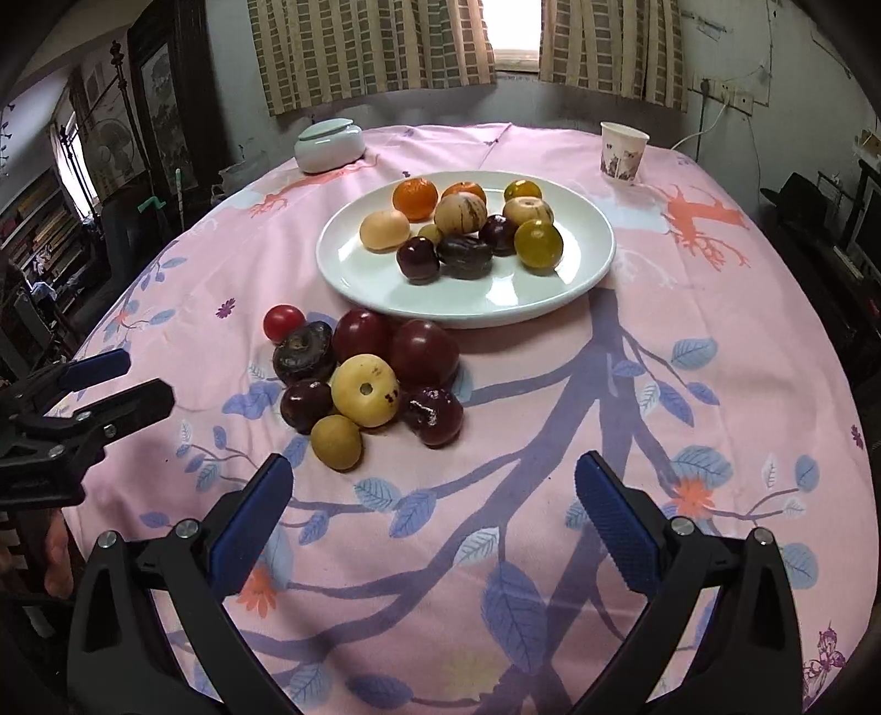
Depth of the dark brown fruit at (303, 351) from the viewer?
~208mm
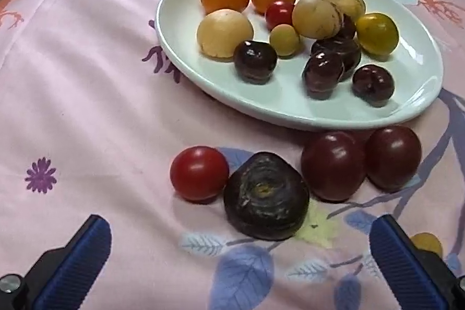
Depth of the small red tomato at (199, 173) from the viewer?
~166mm
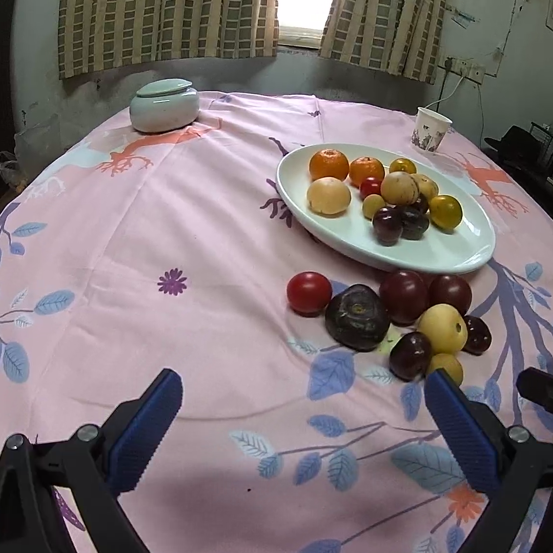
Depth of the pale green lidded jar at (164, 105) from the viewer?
~417mm
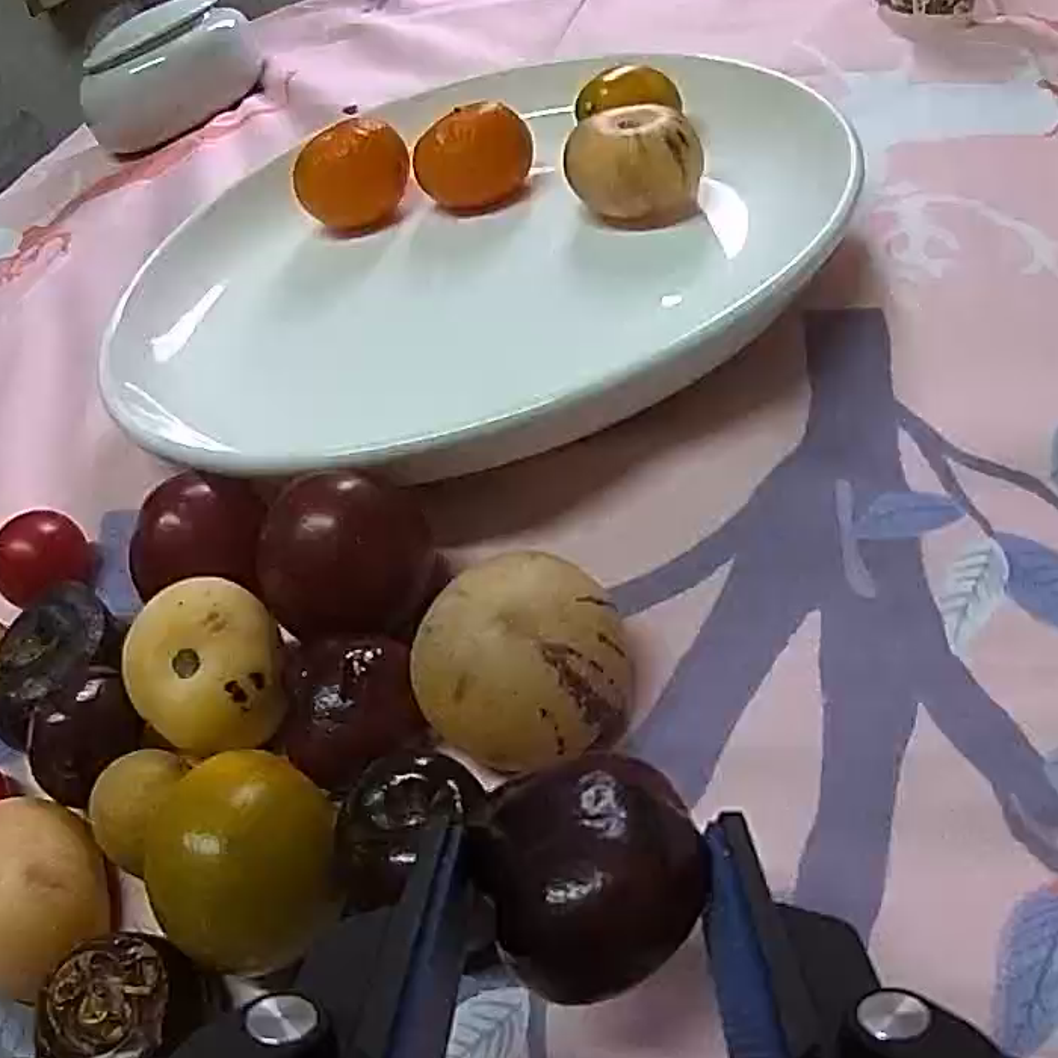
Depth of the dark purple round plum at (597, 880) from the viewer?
~105mm
